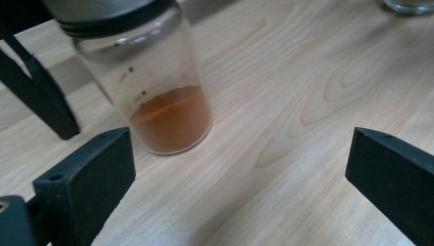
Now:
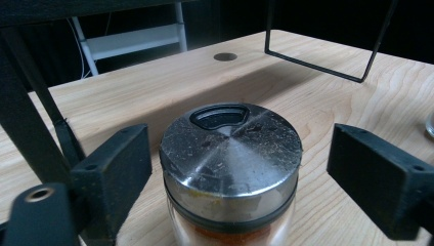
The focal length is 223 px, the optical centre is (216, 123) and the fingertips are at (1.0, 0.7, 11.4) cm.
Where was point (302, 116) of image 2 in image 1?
[260, 13]
